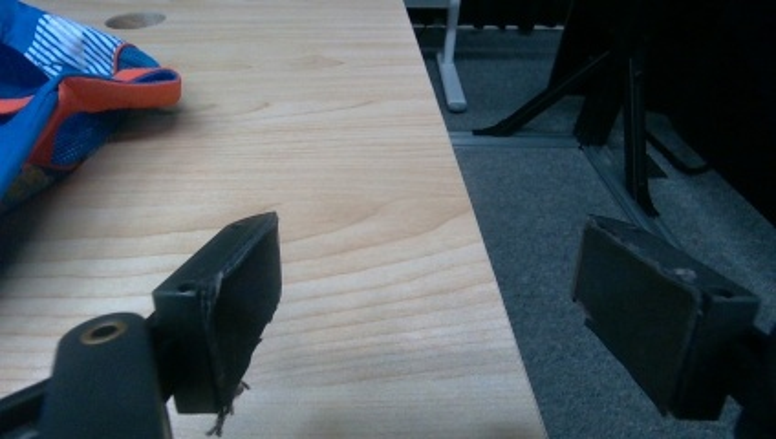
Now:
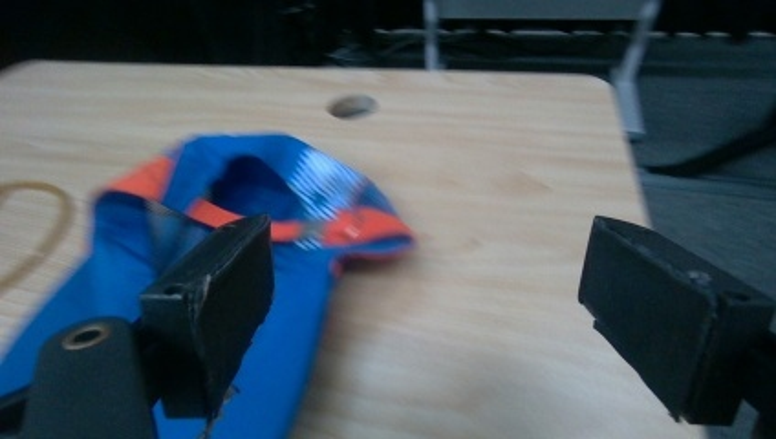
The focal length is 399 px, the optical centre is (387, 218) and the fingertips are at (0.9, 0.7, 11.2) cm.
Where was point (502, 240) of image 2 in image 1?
[294, 100]
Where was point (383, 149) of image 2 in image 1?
[171, 49]
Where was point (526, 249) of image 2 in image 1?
[318, 104]
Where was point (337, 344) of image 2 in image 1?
[95, 200]
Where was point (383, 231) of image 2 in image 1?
[141, 73]
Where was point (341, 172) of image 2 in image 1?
[97, 38]
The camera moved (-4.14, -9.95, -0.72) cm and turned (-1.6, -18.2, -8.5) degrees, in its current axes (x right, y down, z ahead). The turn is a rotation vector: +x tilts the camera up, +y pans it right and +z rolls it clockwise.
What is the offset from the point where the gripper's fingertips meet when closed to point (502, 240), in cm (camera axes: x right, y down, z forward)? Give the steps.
In image 1: (294, 100)
Lens distortion: small
Corrected for the turn = (294, 100) rotated by (1.6, 18.2, 8.5) degrees = (441, 87)
Shift in y = 87 − 240 = -153 px
Pixels from centre = 87 − 218 = -131 px
Depth = (focal length × move down − pixels from centre × move ahead) / shift = (399 × (-9.95) − (-131) × (-0.72)) / (-153) = (-3970.05 − 94.32) / (-153) = -4064.37 / (-153) = 26.6 cm
Right of the camera = (x − centre x) × depth / focal length = (502 − 387) × 26.6 / 399 = 7.7 cm
Down from the camera = (y − centre y) × depth / focal length = (240 − 218) × 26.6 / 399 = 1.5 cm
From the fingertips = (right, down, depth) − fingertips = (7.7, 1.5, 26.6) − (0.9, 0.7, 11.2) = (6.8, 0.8, 15.4) cm
Between the fingers? no
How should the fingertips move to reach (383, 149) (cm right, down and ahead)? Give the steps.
In image 1: (171, 49)
Lens distortion: small
Corrected for the turn = (171, 49) rotated by (1.6, 18.2, 8.5) degrees = (338, 34)
Shift in y = 34 − 149 = -115 px
Pixels from centre = 34 − 218 = -184 px
Depth = (focal length × move down − pixels from centre × move ahead) / shift = (399 × (-9.95) − (-184) × (-0.72)) / (-115) = (-3970.05 − 132.48) / (-115) = -4102.53 / (-115) = 35.7 cm
Right of the camera = (x − centre x) × depth / focal length = (383 − 387) × 35.7 / 399 = -0.4 cm
Down from the camera = (y − centre y) × depth / focal length = (149 − 218) × 35.7 / 399 = -6.2 cm
From the fingertips = (right, down, depth) − fingertips = (-0.4, -6.2, 35.7) − (0.9, 0.7, 11.2) = (-1.3, -6.9, 24.5) cm
Between the fingers? no
